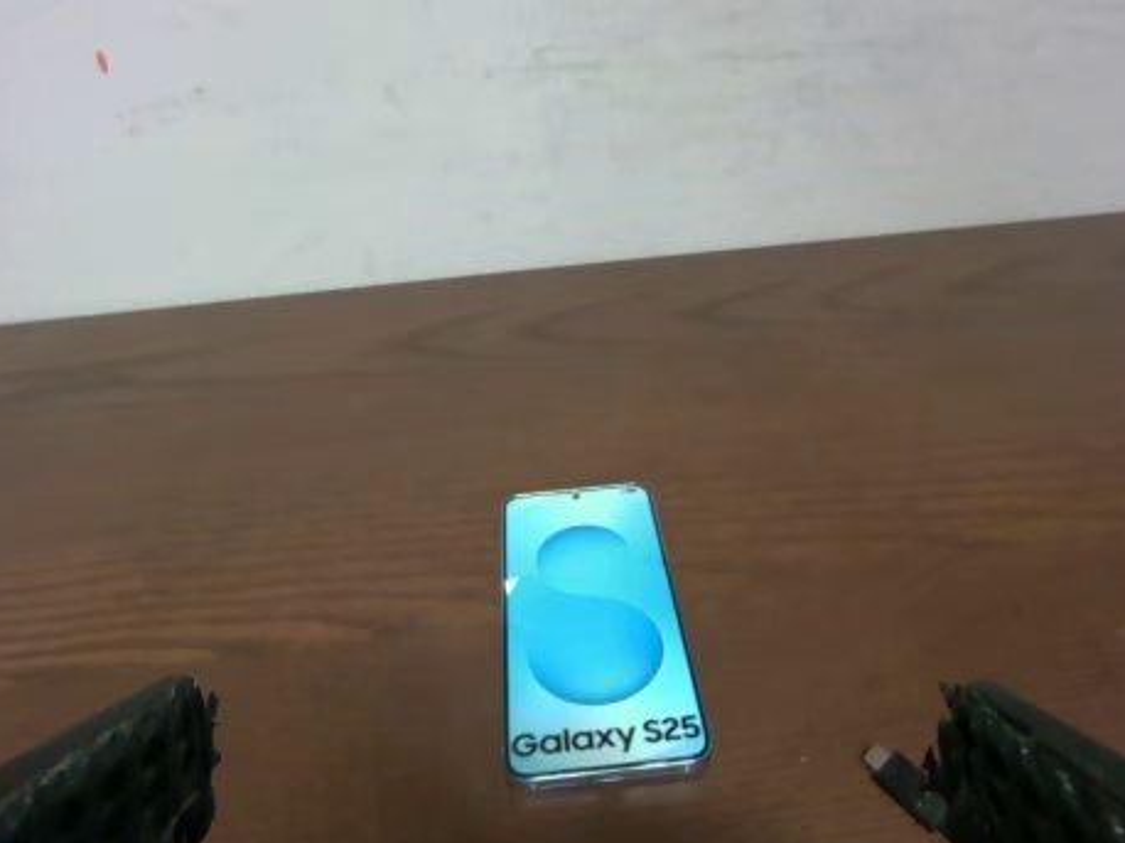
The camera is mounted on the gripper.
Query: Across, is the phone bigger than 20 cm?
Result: no
